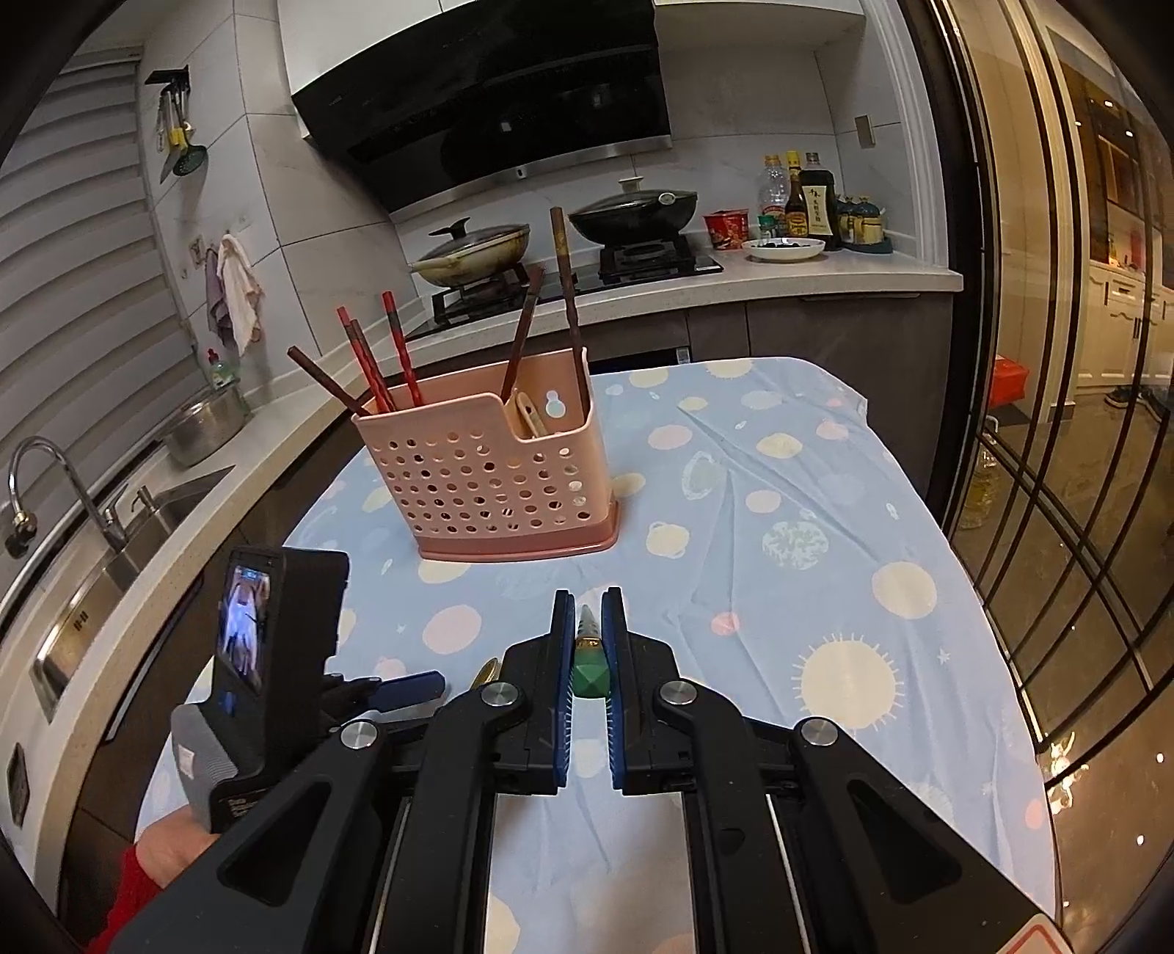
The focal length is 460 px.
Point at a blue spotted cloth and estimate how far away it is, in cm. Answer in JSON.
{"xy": [776, 548], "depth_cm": 31.4}
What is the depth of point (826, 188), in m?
0.82
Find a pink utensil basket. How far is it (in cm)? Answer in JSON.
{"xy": [478, 494], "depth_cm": 33.8}
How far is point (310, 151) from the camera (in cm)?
77.4
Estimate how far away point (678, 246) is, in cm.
96.2
